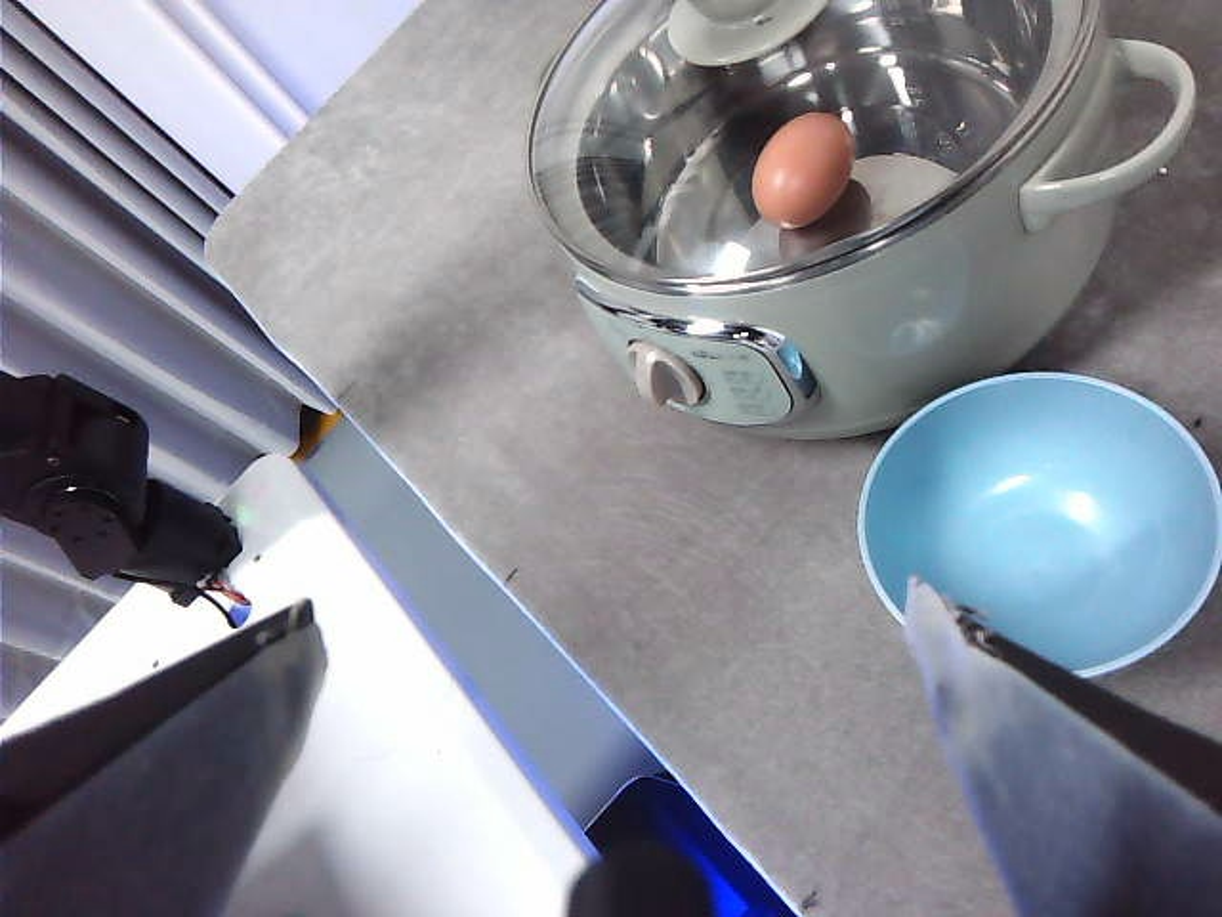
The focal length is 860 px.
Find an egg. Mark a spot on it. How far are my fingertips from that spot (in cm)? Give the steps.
Where the fingertips would meet: pixel (625, 621), depth ≈ 13.4 cm
Egg: pixel (802, 170), depth ≈ 39.6 cm
Forward = object depth - fingertip depth = 39.6 - 13.4 = 26.2 cm
Right of the fingertips ≈ 8.1 cm
Down from the fingertips ≈ -15.7 cm
Distance = sqrt(forward^2 + right^2 + down^2) = sqrt(26.2^2 + 8.1^2 + (-15.7)^2) = 31.6 cm
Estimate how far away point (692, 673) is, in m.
0.399
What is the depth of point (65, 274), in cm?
132.4
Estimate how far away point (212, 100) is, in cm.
130.5
